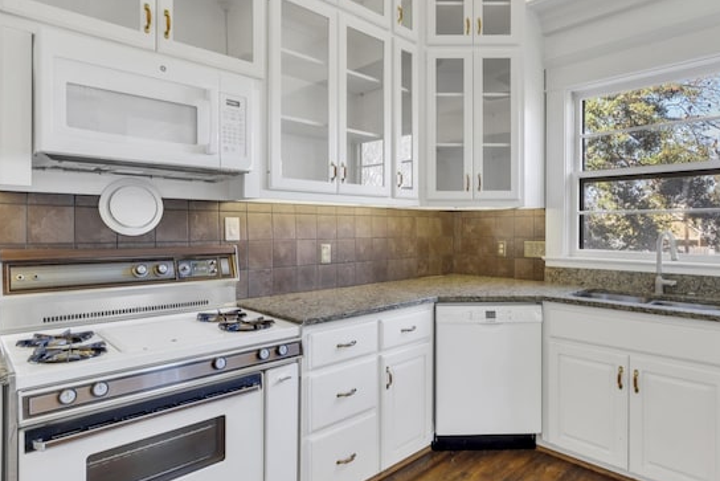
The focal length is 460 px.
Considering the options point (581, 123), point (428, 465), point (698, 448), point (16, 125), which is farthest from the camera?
point (581, 123)

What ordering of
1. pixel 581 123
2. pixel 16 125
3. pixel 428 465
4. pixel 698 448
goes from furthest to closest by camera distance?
pixel 581 123
pixel 428 465
pixel 698 448
pixel 16 125

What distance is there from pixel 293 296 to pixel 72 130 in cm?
125

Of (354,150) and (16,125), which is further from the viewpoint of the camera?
(354,150)

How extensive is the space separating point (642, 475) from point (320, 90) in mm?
2324

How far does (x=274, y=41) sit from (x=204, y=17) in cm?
30

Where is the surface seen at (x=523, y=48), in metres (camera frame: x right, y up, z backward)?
(0.97, 1.14, -2.67)

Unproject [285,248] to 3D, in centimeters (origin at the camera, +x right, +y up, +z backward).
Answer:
(-39, -4, -243)

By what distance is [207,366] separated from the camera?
1.55 m

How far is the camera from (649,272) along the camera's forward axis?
97.6 inches

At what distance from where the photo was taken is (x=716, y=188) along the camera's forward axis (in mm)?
2334

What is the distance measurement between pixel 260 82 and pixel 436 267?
186cm

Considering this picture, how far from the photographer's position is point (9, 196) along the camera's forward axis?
1.70 m

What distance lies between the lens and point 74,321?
5.69 ft

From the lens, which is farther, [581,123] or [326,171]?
[581,123]

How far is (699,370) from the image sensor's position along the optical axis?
1.90m

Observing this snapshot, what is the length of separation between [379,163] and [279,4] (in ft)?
2.97

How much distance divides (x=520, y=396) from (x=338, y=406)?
1045mm

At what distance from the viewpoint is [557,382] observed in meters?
2.35

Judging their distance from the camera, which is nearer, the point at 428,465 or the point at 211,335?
the point at 211,335

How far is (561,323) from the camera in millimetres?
2319

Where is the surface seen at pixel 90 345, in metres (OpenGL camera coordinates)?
(-0.85, -0.33, -1.50)

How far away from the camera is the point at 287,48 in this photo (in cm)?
210
